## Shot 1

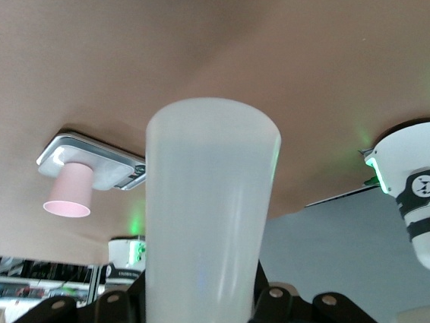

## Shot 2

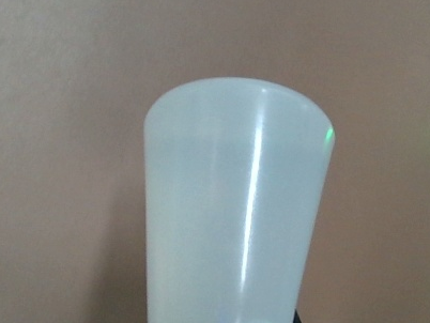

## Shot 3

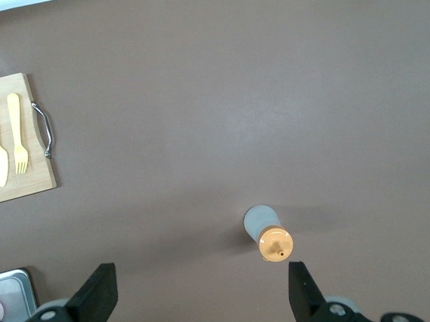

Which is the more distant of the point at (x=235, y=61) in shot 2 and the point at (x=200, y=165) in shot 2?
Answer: The point at (x=235, y=61) in shot 2.
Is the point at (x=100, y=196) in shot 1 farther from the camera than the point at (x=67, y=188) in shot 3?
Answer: Yes.
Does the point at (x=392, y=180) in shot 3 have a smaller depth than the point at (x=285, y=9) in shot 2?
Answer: No.
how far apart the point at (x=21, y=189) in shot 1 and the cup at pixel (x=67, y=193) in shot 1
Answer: About 343 millimeters.
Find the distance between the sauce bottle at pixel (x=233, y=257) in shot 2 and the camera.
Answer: About 106 millimeters.
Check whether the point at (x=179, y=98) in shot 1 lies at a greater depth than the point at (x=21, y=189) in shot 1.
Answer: No.
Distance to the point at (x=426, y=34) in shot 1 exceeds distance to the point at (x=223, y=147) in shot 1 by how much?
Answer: About 244 millimeters.
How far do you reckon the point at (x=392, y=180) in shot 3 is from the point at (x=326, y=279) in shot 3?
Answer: About 250 millimeters.
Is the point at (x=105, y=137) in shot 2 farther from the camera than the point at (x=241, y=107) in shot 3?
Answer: No.
